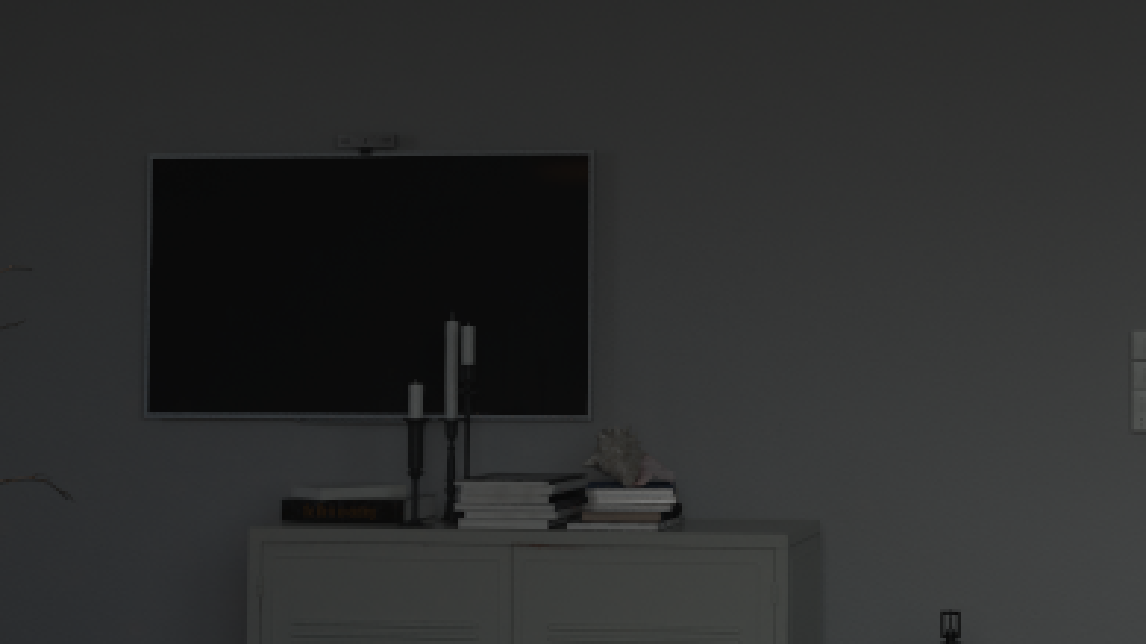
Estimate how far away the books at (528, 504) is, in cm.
554.9
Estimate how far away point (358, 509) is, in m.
5.662
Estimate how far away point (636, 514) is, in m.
5.509
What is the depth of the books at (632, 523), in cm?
550.6
